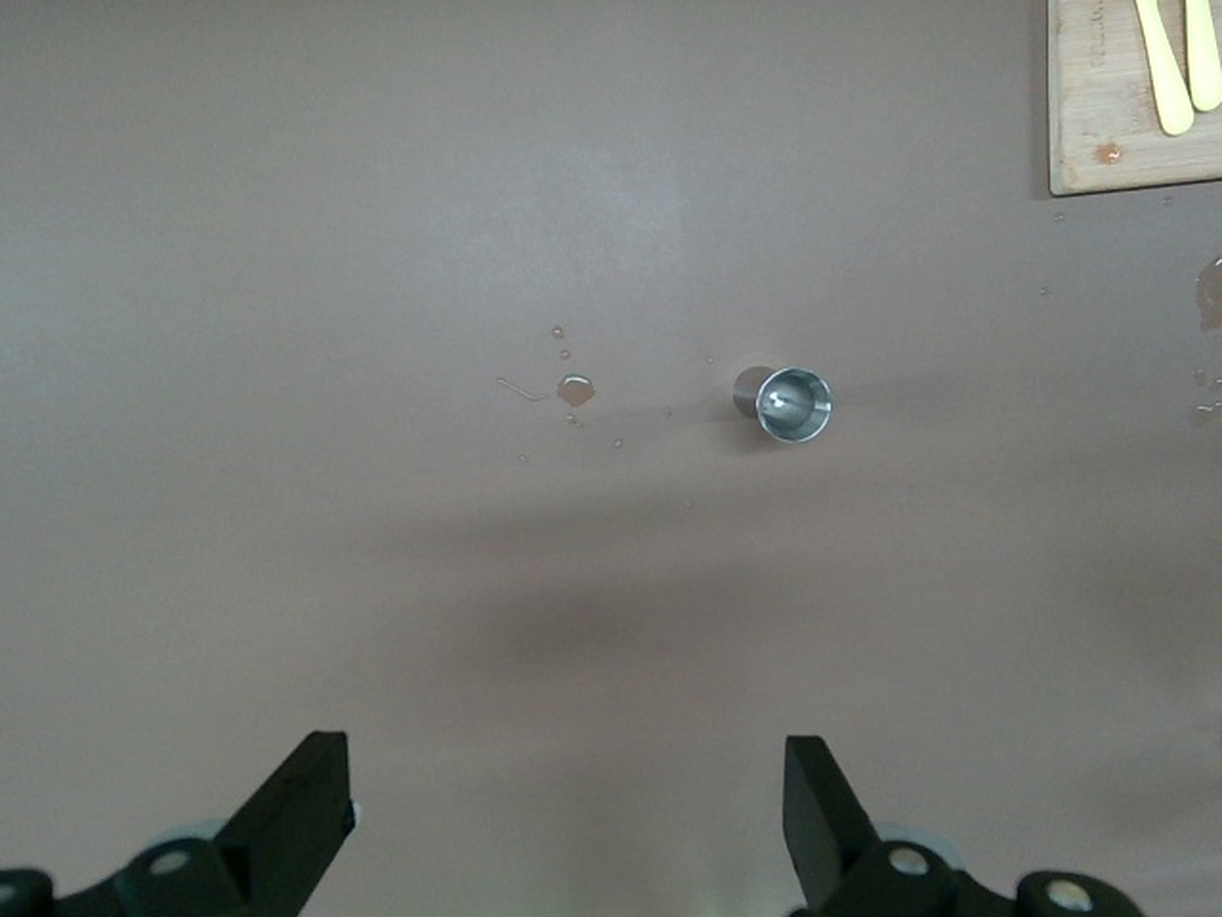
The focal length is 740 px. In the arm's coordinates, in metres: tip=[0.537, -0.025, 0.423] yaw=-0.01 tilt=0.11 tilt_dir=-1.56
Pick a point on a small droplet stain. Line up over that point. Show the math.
Small droplet stain: at (577, 390)
Spot straight below the gripper: (603, 437)
Error right in the image ≈ -0.019 m
Error up in the image ≈ 0.038 m
Image right, in the arm's axes = (cos(yaw), sin(yaw)) = (cos(-0.01), sin(-0.01)) = (1.000, -0.010)
Image up, in the arm's axes = (-sin(yaw), cos(yaw)) = (0.010, 1.000)
Move = error right · image right + error up · image up = -0.019 · (1.000, -0.010) + 0.038 · (0.010, 1.000) = (-0.019, 0.038) m
New position = tip + move = (0.537, -0.025) + (-0.019, 0.038) = (0.518, 0.013) m
Distance to move = √((-0.019)² + 0.038²) = 0.042 m
Lined up before the move (within 0.02 m)? 0.042 ≥ 0.02, so no
